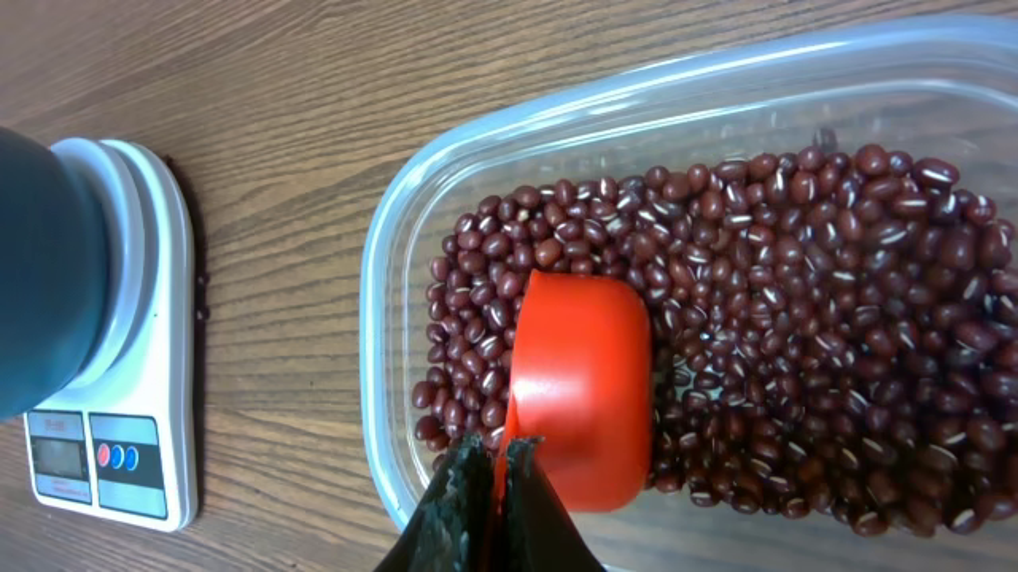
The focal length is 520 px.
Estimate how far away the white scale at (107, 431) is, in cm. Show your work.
Physical span ≈ 21.3 cm
Edge pixels: (106, 140), (111, 518)
Span in the image = √((111 - 106)² + (518 - 140)²) = 378 px
Depth = focal length × physical span / span in the image = 520 × 21.3 / 378 = 29.3 cm
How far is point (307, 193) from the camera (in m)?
0.257
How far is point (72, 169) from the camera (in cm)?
26.6
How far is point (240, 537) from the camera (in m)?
0.262
